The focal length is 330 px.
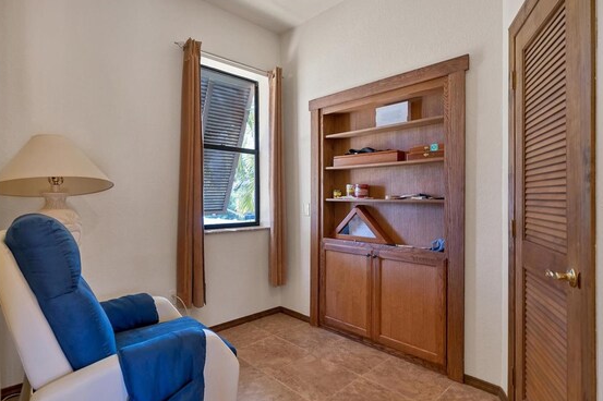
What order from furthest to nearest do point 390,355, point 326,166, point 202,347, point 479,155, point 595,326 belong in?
point 326,166 → point 390,355 → point 479,155 → point 202,347 → point 595,326

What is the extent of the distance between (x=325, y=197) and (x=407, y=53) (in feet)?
4.50

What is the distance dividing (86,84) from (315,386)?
8.56 feet

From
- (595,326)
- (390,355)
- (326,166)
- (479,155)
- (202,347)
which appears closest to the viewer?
(595,326)

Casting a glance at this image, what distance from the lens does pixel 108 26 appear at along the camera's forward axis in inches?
96.1

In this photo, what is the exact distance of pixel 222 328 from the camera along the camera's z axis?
10.1 ft

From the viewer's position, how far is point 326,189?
320 centimetres

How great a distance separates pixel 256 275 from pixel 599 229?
2777 mm

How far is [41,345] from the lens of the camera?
44.6 inches

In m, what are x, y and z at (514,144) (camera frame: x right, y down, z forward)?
(1.14, -0.30, 1.84)

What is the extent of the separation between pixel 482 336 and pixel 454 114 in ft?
4.84

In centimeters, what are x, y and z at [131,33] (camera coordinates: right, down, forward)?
(-132, -129, 256)

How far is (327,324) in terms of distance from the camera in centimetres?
311

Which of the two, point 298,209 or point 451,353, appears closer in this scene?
point 451,353

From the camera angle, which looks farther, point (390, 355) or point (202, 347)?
point (390, 355)

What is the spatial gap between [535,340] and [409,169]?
4.98 ft

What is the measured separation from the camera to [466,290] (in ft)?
7.46

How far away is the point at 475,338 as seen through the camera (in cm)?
222

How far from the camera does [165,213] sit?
274cm

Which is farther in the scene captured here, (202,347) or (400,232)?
(400,232)

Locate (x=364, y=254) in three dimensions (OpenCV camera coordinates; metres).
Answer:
(0.53, 0.46, 2.84)

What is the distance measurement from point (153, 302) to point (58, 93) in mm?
1553

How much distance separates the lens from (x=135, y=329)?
1.84 metres
